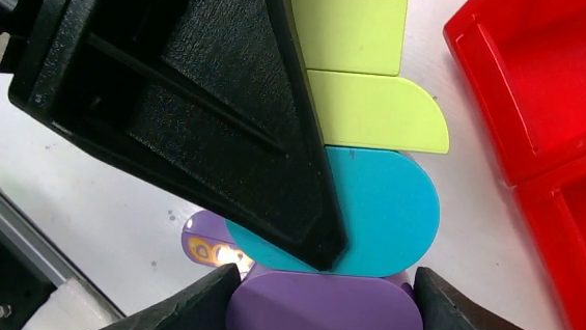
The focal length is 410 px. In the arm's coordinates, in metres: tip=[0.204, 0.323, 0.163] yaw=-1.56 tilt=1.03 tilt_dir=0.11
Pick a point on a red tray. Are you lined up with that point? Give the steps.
Red tray: pixel (561, 55)
Going straight down, the gripper lands at: (325, 275)
Gap right in the picture: about 0.141 m
Gap up in the picture: about 0.159 m
Picture right, in the arm's axes = (cos(yaw), sin(yaw)) = (cos(-1.56), sin(-1.56)) = (0.011, -1.000)
Picture up, in the arm's axes = (-sin(yaw), cos(yaw)) = (1.000, 0.011)
Move = gap right * picture right + gap up * picture up = 0.141 * (0.011, -1.000) + 0.159 * (1.000, 0.011) = (0.161, -0.139) m
Goal = tip + move = (0.204, 0.323) + (0.161, -0.139) = (0.365, 0.184) m
Length of the move = sqrt(0.161^2 + (-0.139)^2) = 0.213 m
Lined up (within 0.02 m)? 0.213 >= 0.02, so no
